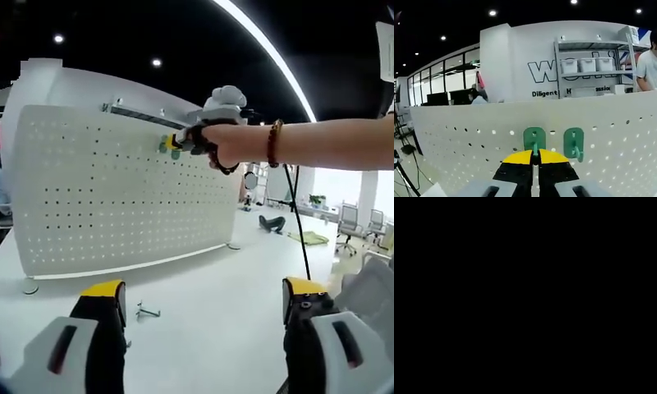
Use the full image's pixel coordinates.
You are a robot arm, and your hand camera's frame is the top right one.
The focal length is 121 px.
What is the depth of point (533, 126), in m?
0.140
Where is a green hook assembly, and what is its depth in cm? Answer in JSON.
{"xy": [534, 139], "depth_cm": 13.5}
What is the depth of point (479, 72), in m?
2.482
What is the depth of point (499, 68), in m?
2.433
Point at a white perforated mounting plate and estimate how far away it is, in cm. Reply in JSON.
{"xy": [625, 134], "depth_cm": 12.5}
